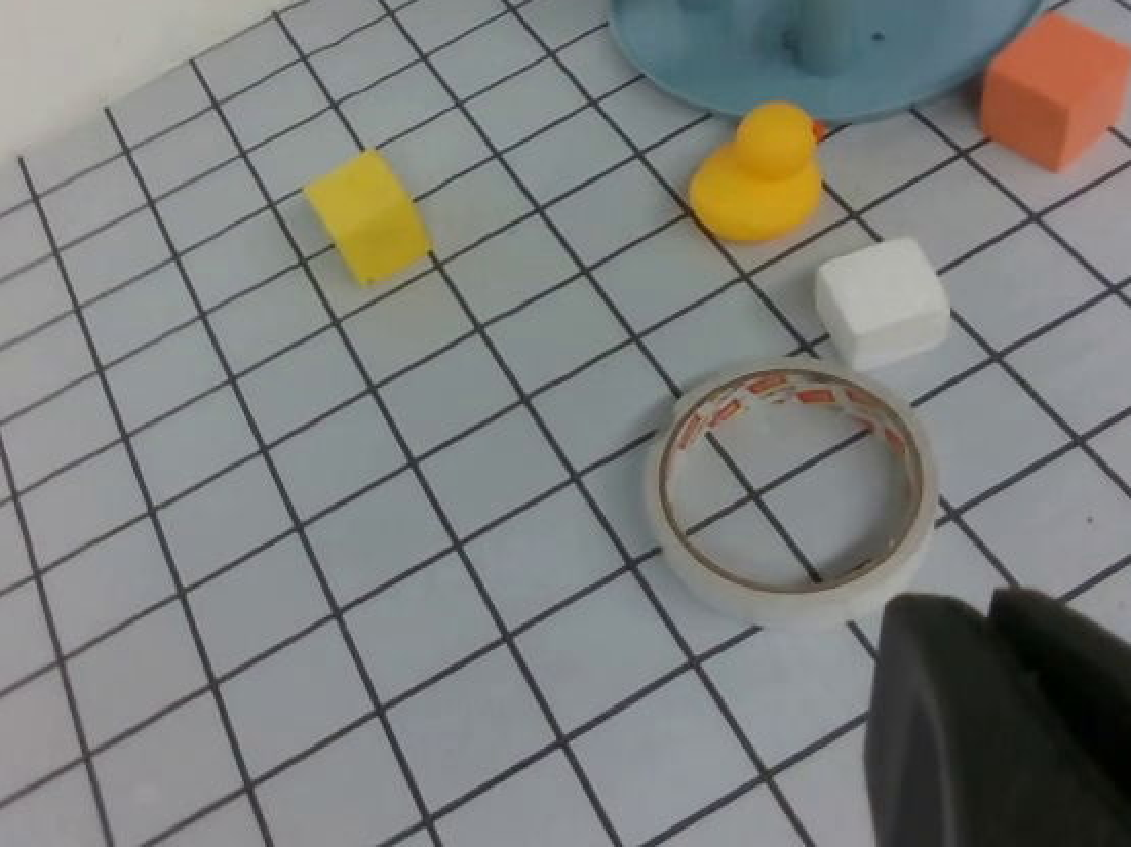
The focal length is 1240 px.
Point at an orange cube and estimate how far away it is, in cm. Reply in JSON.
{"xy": [1058, 87], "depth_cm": 45.3}
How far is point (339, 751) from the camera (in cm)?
41.0
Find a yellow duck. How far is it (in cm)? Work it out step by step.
Position in the image: (758, 189)
Edges: (715, 234), (816, 124)
Size in the image = sqrt((816 - 715)^2 + (234 - 124)^2) = 149 px
Physical size ≈ 5.6 cm
Depth = focal length * physical size / size in the image = 1240 * 5.6 / 149 = 46.6 cm
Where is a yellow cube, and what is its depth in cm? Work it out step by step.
Position in the image: (370, 216)
Edges: (341, 168), (400, 267)
Size in the image = sqrt((400 - 341)^2 + (267 - 168)^2) = 115 px
Physical size ≈ 4.7 cm
Depth = focal length * physical size / size in the image = 1240 * 4.7 / 115 = 50.7 cm
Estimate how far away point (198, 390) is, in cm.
51.4
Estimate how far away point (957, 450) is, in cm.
42.1
